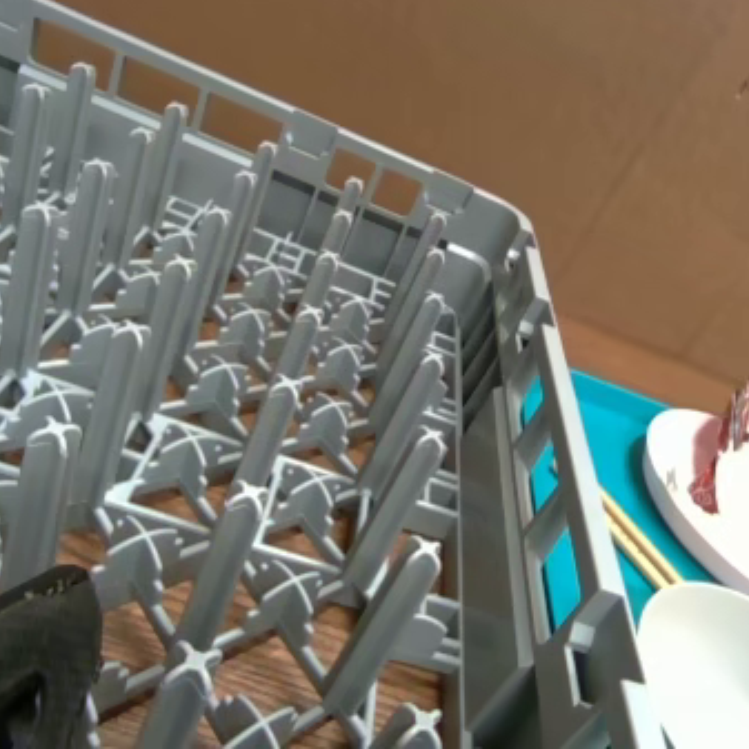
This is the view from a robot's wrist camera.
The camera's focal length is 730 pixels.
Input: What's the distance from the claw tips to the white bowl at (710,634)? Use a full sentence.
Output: The separation between the fingertips and the white bowl at (710,634) measures 27.7 centimeters.
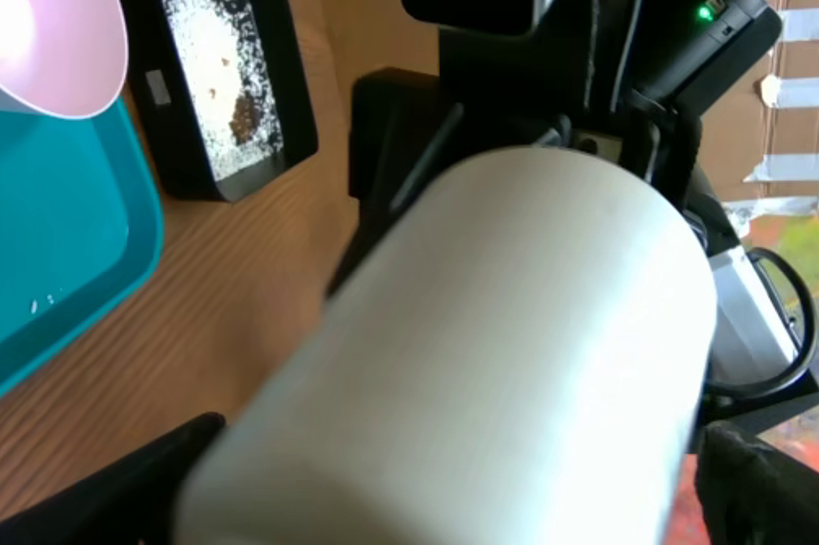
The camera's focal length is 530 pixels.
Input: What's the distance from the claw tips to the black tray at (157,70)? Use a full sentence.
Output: The separation between the fingertips and the black tray at (157,70) measures 38.2 centimeters.
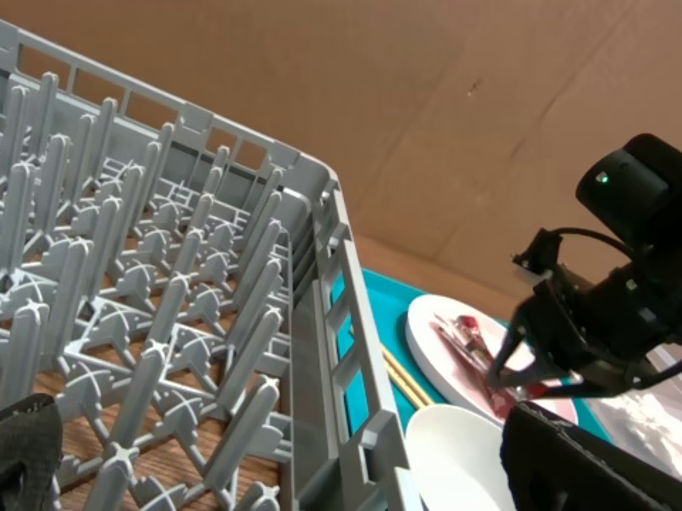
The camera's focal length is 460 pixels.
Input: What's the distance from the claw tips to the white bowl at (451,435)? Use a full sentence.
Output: The separation between the fingertips and the white bowl at (451,435) measures 27.6 centimeters.
